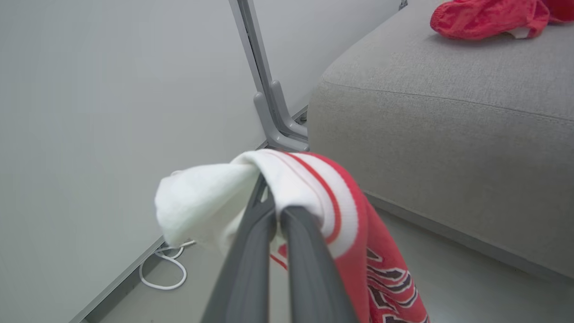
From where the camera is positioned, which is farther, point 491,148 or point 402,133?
point 402,133

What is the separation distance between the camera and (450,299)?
1.391 ft

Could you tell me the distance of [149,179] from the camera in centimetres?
51.9

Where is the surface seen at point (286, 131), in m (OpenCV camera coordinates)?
(-0.001, -0.107, 0.822)

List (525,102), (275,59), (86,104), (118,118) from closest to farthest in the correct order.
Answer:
(525,102) < (86,104) < (118,118) < (275,59)

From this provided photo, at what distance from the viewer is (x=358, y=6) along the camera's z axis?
0.96 m

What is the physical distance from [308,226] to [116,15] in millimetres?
518

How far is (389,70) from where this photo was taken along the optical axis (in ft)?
1.23

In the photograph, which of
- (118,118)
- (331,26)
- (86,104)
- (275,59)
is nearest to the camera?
(86,104)

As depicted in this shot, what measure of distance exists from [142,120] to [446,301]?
27.03 inches

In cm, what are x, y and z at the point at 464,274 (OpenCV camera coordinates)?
(34.4, 21.9, 44.5)

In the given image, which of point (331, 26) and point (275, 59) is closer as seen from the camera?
point (275, 59)

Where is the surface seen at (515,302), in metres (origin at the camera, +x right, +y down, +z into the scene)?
(0.398, 0.247, 0.388)

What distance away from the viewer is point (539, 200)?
27.4cm

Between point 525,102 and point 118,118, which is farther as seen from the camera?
point 118,118

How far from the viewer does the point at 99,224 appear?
465mm

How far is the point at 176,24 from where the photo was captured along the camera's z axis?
0.46 meters

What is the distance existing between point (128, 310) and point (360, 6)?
4.314 ft

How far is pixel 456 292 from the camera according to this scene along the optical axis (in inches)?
16.86

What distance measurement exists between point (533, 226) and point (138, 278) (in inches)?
31.76

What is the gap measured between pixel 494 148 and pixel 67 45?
2.093 ft

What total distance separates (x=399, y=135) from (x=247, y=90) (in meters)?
0.45

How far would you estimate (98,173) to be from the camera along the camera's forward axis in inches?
17.22
